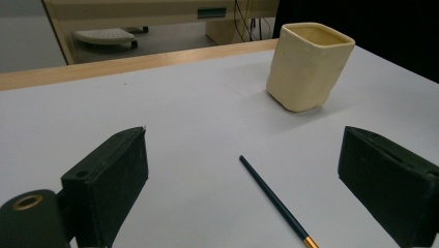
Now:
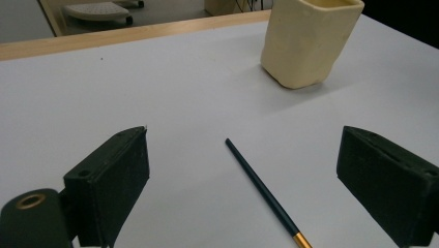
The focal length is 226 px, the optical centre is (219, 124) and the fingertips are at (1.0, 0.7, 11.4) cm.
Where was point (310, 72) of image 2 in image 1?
[311, 98]
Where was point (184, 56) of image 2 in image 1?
[197, 82]
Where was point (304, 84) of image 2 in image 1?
[306, 107]
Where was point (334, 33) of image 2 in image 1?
[331, 65]
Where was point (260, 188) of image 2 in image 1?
[271, 198]
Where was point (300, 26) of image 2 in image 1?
[302, 59]
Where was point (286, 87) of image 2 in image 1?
[289, 110]
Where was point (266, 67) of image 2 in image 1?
[271, 93]
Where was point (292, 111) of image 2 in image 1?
[296, 131]
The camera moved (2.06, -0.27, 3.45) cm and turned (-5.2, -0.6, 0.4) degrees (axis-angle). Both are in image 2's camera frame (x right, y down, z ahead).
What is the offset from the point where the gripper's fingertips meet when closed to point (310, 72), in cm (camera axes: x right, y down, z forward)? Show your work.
Same point in image 1: (311, 98)
Lens distortion: small
Without the rotation = (311, 98) rotated by (5.2, 0.6, -0.4) degrees = (315, 76)
Parallax in x = 315 − 310 = 5 px, too small to triangulate
Depth by eye ≈ 28.7 cm
Right of the camera = (x − centre x) × depth / focal length = (310 − 219) × 28.7 / 226 = 11.6 cm
Down from the camera = (y − centre y) × depth / focal length = (72 − 124) × 28.7 / 226 = -6.6 cm
Offset = (right, down, depth) − fingertips = (11.6, -6.6, 28.7) − (1.0, 0.7, 11.4) = (10.6, -7.3, 17.3) cm
Would the fingertips close on that exact spot? no
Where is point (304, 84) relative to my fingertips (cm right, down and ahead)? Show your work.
Same point in image 1: (306, 107)
Lens distortion: small
Without the rotation = (306, 107) rotated by (5.2, 0.6, -0.4) degrees = (310, 85)
Parallax in x = 310 − 304 = 6 px, too small to triangulate
Depth by eye ≈ 30.3 cm
Right of the camera = (x − centre x) × depth / focal length = (304 − 219) × 30.3 / 226 = 11.4 cm
Down from the camera = (y − centre y) × depth / focal length = (84 − 124) × 30.3 / 226 = -5.4 cm
Offset = (right, down, depth) − fingertips = (11.4, -5.4, 30.3) − (1.0, 0.7, 11.4) = (10.4, -6.1, 18.9) cm
Would the fingertips close on that exact spot? no
